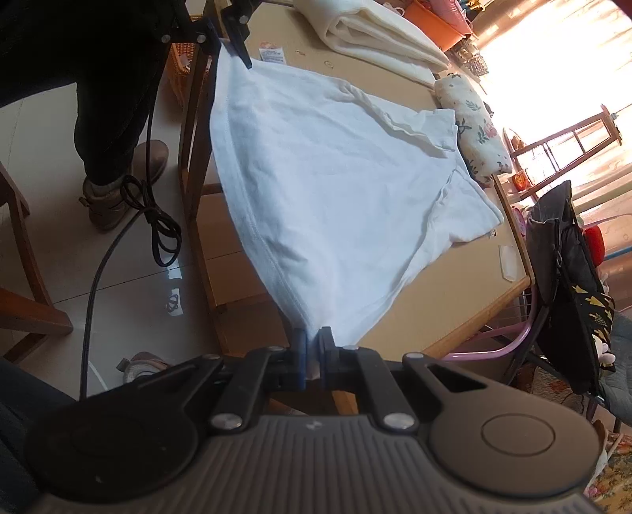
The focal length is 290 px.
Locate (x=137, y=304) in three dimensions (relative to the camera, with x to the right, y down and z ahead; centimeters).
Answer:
(-37.0, 8.3, 54.0)

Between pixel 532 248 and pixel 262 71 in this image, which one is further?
pixel 532 248

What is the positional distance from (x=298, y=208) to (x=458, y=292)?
19.5cm

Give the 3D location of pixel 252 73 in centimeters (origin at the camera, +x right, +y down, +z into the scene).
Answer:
(-5.1, -16.6, 21.2)

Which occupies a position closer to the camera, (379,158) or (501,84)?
(379,158)

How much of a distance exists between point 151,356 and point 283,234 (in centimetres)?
50.3

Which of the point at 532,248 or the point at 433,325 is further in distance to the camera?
the point at 532,248

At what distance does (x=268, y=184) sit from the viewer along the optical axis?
165 millimetres

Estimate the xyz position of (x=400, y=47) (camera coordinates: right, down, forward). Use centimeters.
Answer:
(12.5, -30.9, 31.9)

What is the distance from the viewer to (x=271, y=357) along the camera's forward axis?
9.8 centimetres

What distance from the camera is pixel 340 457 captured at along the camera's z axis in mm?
46

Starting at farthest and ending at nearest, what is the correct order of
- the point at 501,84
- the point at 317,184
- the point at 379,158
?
the point at 501,84
the point at 379,158
the point at 317,184

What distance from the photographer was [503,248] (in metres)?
0.34

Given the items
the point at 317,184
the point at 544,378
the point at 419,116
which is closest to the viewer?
the point at 317,184

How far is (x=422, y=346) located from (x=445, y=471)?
0.676 feet

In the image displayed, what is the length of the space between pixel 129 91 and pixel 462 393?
42.6 centimetres

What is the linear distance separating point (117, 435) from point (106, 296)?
24.12 inches

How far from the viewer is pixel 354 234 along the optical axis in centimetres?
22.1

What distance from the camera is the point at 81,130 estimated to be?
29.7 cm

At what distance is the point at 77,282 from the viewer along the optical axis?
0.48 m

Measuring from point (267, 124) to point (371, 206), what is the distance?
107 mm

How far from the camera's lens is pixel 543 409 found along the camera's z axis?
0.05 m

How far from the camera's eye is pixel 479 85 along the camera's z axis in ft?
6.66
